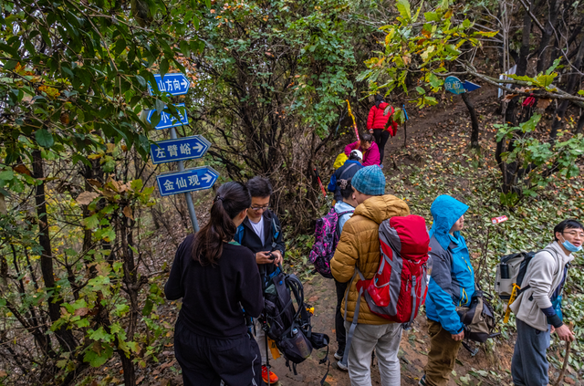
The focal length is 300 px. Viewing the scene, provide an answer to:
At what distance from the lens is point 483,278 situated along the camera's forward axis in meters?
5.37

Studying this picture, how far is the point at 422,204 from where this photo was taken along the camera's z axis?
7.30 meters

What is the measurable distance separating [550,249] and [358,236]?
2.15 meters

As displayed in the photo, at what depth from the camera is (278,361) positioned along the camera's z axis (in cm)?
352

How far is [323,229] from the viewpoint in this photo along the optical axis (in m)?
2.96

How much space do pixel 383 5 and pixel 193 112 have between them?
710 centimetres

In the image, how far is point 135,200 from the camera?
2.77m

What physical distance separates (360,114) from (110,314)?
8387 mm

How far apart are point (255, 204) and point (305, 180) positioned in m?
3.20

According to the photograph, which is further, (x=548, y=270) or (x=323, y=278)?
(x=323, y=278)

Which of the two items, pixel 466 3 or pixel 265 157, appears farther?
pixel 466 3

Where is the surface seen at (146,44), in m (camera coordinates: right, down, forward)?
(-0.98, -1.00, 2.00)

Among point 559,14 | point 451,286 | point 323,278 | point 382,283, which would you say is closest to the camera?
point 382,283

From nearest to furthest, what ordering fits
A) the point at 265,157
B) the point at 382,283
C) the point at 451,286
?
the point at 382,283, the point at 451,286, the point at 265,157

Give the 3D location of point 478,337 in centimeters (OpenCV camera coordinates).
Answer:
(178, 138, 283)

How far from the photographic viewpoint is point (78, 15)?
2.08 m

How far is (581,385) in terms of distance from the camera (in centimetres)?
404

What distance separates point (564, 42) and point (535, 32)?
2927mm

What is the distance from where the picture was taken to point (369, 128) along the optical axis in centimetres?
702

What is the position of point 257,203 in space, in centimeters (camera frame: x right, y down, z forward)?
(-31, 9, 272)

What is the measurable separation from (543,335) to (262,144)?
17.3 ft

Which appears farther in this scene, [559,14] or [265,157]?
[559,14]

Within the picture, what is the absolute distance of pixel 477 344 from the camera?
409 cm
